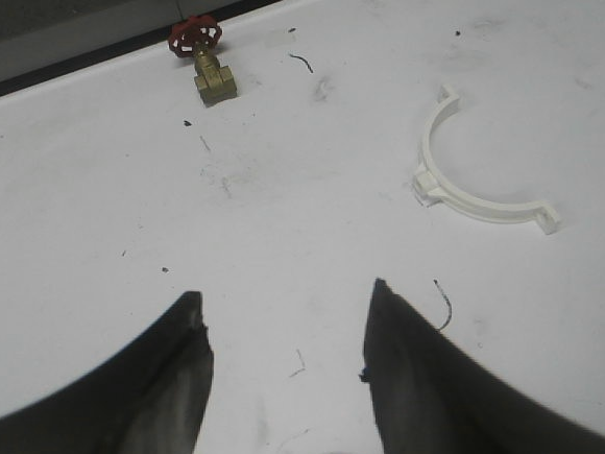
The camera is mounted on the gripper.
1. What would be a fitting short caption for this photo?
Open gripper above a scuffed white surface
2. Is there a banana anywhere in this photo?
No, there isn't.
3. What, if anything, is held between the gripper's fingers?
The gripper isn't holding anything.
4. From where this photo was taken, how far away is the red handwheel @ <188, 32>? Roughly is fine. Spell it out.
Forty-six centimetres
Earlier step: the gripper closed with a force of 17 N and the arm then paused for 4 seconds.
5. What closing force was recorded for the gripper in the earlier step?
17 N
